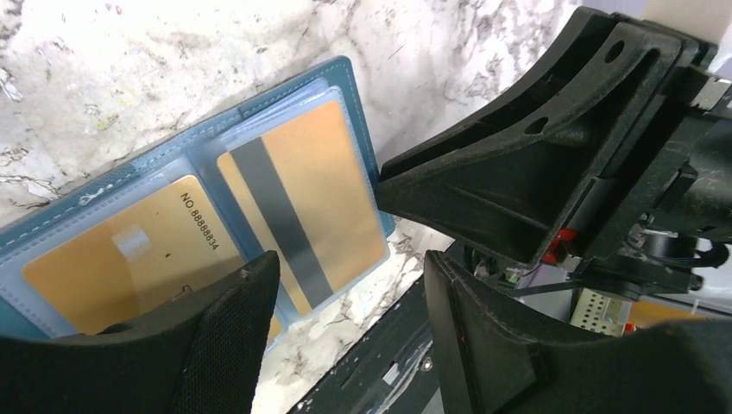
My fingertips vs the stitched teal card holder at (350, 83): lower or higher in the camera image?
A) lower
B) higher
A)
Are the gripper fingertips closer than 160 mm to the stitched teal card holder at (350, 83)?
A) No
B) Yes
B)
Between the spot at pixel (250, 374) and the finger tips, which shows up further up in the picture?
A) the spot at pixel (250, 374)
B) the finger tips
B)
